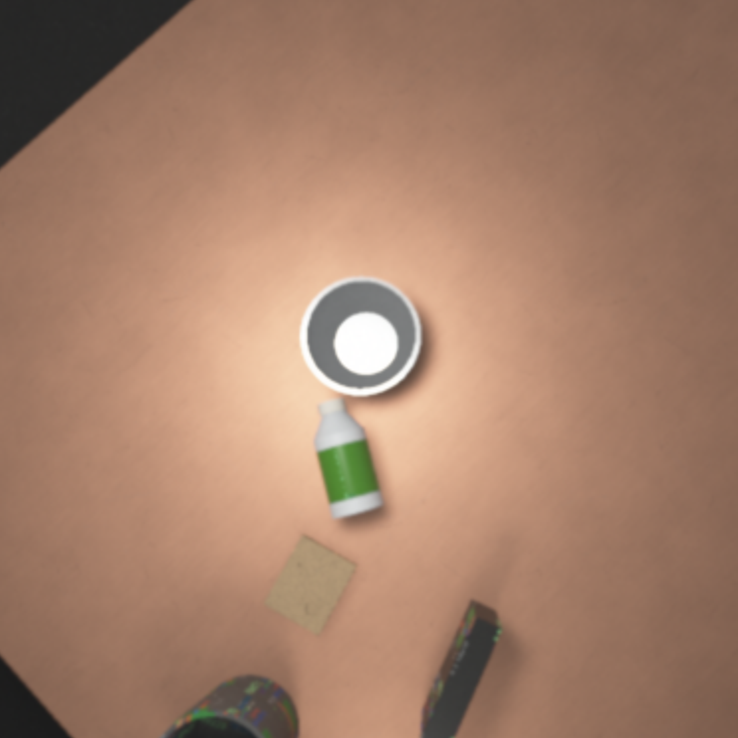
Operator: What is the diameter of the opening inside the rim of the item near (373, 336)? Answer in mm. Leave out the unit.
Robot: 117
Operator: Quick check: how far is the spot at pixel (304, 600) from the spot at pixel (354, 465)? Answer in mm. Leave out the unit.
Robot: 160
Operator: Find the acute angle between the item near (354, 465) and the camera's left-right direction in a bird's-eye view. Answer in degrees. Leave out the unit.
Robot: 75
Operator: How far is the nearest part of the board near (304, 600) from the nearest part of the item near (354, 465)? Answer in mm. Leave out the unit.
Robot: 36
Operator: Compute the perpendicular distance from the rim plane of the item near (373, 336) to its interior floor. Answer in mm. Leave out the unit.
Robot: 56
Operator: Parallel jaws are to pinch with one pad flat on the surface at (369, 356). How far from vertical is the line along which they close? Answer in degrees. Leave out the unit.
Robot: 0
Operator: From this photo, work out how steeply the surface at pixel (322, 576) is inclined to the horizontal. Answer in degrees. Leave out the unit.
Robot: 0
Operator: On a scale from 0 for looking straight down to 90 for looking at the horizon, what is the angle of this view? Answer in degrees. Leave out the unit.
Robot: 9
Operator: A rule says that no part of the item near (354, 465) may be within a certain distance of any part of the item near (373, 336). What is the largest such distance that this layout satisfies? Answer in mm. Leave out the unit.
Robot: 11
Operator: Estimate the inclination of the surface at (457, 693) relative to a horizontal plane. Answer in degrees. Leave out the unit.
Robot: 0
